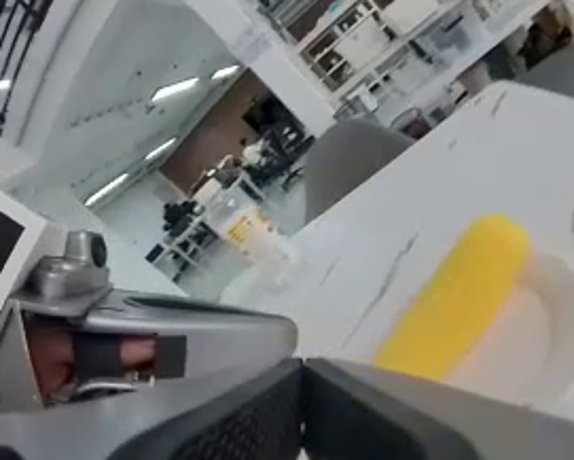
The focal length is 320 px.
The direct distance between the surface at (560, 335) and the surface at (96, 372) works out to 252 millimeters.
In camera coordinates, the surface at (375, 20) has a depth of 1816 millimeters.
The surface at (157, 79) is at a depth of 4275 millimeters.
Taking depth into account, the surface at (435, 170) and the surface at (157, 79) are 4906 millimeters apart.
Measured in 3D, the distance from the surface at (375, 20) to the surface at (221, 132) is 3724 millimeters.
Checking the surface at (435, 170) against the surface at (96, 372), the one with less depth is the surface at (96, 372).
